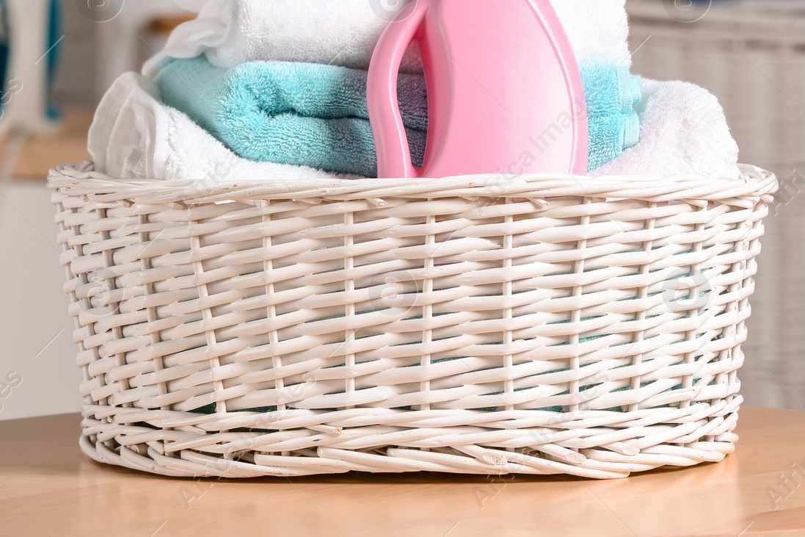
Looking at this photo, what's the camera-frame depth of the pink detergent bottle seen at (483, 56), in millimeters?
Roughly 1157 mm.
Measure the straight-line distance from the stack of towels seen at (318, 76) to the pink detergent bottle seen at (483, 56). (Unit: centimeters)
It's about 12.3 cm.
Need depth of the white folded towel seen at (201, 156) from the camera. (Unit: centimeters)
Maybe 117.6 cm.
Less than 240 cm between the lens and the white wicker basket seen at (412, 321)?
yes
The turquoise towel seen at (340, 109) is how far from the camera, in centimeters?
I'd say 120.7 cm.
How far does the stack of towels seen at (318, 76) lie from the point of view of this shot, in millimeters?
The stack of towels seen at (318, 76) sits about 1204 mm away.
